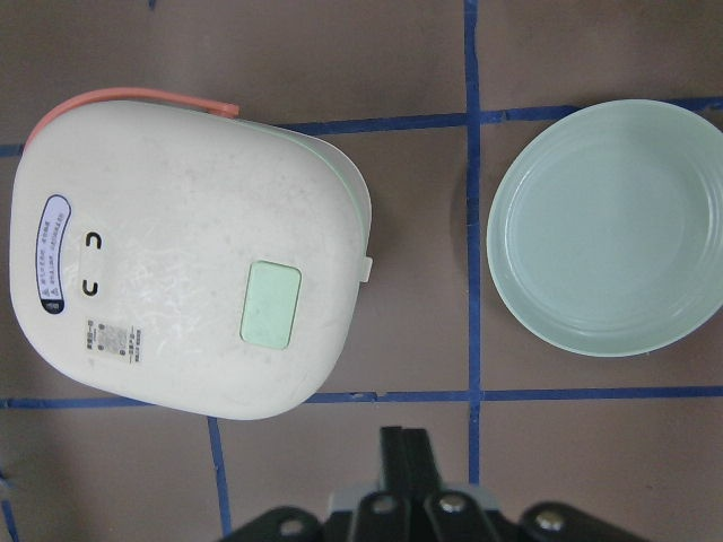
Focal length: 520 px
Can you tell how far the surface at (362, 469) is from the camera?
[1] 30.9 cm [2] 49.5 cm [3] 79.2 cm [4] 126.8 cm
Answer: 2
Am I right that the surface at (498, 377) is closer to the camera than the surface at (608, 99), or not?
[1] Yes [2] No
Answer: 2
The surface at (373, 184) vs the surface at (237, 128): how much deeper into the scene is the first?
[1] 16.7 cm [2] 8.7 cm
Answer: 1
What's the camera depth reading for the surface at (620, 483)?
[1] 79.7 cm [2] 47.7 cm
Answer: 2
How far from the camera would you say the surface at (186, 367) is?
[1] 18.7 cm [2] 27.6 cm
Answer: 2
